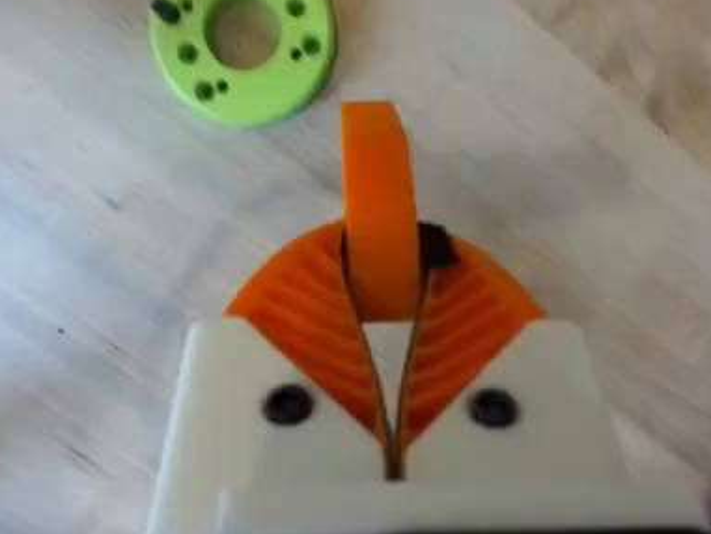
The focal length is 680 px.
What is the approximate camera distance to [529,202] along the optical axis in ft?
1.278

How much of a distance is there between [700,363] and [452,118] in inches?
8.35

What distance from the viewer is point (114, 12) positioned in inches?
13.92

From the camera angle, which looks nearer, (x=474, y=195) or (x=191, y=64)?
(x=191, y=64)

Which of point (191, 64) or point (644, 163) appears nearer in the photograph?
point (191, 64)

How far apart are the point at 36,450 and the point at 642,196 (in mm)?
371

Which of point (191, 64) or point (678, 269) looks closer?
point (191, 64)

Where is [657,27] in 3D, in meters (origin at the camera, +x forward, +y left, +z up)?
(0.383, -0.174, 0.138)

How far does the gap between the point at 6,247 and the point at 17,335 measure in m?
0.048

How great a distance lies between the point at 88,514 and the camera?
1.281 feet

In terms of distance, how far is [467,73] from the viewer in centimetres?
37.7

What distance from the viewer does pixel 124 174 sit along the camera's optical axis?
14.44 inches

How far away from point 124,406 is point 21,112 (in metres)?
0.165

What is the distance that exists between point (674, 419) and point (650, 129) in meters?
0.175

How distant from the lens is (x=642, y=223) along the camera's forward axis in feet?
1.304

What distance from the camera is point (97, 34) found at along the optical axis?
1.163ft

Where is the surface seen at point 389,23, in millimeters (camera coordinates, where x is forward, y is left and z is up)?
(368, -18, 133)

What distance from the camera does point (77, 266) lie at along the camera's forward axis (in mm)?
372

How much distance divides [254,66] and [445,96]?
105mm

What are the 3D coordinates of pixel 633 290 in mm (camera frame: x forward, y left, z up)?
(402, -165, -14)

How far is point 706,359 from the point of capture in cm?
41.0
